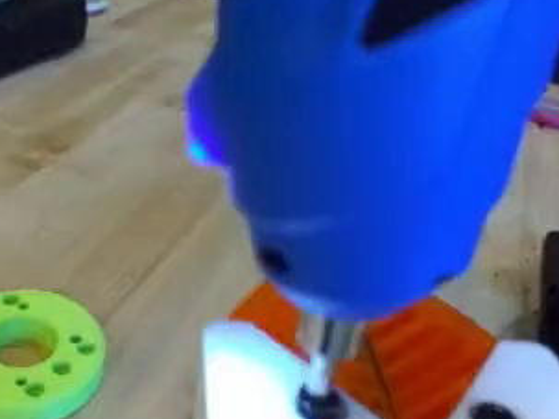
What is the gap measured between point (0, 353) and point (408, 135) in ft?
1.07

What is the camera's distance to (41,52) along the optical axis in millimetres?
681

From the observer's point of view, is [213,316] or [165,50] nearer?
[213,316]

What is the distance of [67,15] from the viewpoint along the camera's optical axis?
699mm

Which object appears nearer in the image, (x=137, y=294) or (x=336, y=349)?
(x=336, y=349)

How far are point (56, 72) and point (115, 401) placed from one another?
43.9 centimetres

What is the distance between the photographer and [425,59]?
0.254 ft

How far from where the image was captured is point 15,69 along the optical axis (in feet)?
2.15

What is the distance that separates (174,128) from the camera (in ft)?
2.06

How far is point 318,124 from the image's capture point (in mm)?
82

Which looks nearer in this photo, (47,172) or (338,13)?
(338,13)

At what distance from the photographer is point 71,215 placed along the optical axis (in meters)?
0.48

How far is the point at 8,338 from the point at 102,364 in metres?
0.06

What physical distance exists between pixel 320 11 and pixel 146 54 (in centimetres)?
72.8

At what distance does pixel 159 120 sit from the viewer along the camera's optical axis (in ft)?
2.07

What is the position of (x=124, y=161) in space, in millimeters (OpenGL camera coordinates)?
(-131, 41, -557)

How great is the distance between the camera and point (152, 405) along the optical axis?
1.153 ft

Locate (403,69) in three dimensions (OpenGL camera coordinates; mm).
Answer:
(13, 15, -77)

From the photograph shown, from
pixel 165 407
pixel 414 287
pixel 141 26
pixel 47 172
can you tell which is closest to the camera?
pixel 414 287

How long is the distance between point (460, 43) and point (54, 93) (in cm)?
61.8

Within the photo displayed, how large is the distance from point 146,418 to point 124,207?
0.20 meters

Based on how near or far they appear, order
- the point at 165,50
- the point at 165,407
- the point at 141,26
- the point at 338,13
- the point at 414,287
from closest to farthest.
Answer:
1. the point at 338,13
2. the point at 414,287
3. the point at 165,407
4. the point at 165,50
5. the point at 141,26

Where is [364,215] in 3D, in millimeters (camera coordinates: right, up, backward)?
(10, -1, -87)
